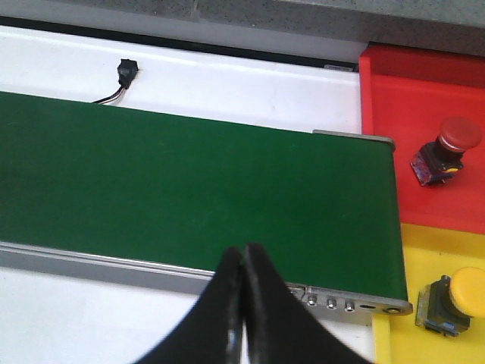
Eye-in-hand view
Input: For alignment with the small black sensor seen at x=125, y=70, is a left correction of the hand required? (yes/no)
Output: Yes.
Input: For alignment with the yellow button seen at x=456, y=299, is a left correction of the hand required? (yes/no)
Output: No.
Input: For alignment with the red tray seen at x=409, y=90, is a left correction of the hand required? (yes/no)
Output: No.
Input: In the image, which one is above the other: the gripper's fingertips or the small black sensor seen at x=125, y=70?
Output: The small black sensor seen at x=125, y=70.
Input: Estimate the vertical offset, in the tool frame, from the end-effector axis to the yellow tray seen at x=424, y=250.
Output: 12.4 cm down.
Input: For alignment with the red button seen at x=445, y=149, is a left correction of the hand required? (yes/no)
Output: No.
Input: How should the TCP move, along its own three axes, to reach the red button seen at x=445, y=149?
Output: 19.4 cm right, then 3.3 cm down, then 24.1 cm forward.
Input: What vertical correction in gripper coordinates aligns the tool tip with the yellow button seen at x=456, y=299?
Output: 11.4 cm down.
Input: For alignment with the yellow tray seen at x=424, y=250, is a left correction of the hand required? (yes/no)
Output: No.
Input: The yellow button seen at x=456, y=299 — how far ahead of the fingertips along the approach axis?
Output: 12.8 cm.
